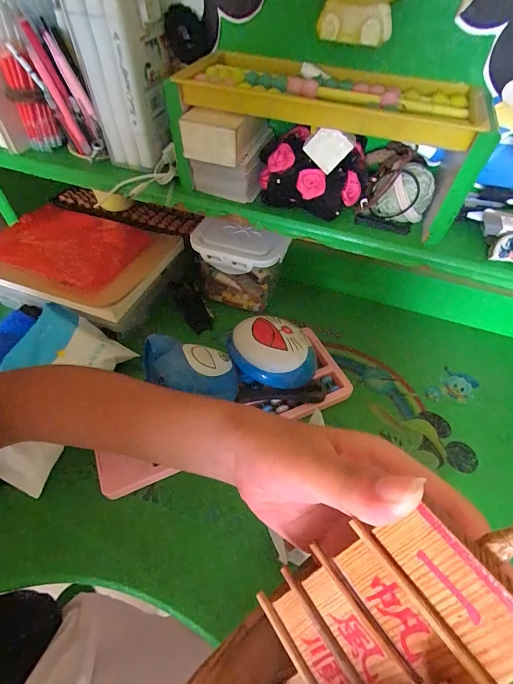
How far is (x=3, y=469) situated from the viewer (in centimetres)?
29.9

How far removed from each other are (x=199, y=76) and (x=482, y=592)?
1.206ft

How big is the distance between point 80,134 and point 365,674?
500 millimetres

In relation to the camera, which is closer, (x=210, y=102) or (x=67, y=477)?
(x=210, y=102)

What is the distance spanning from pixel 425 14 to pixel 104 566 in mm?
494

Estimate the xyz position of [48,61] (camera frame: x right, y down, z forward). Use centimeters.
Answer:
(-20.6, -27.9, 33.3)

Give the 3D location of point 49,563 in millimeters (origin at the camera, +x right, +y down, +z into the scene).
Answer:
(-168, 180, 272)

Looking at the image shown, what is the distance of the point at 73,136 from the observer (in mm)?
381

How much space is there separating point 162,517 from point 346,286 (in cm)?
34.5

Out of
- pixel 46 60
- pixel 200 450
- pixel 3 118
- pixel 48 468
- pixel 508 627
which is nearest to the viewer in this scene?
pixel 508 627

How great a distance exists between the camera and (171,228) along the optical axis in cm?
44.4

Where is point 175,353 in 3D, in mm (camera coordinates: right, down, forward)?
(-73, 11, 302)

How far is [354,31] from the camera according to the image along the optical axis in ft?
0.788

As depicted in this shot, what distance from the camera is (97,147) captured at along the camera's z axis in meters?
0.371

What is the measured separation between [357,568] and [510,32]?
36.7cm

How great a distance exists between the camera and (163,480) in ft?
1.017

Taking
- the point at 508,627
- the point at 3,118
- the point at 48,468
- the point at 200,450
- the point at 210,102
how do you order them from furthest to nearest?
the point at 3,118 → the point at 48,468 → the point at 210,102 → the point at 200,450 → the point at 508,627

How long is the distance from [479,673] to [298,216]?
0.306 m

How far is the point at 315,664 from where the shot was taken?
129mm

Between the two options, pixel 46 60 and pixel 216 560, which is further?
pixel 46 60

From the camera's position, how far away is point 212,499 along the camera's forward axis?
0.990ft

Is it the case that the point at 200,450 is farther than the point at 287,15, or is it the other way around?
the point at 287,15

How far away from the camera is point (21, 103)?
36.6 centimetres
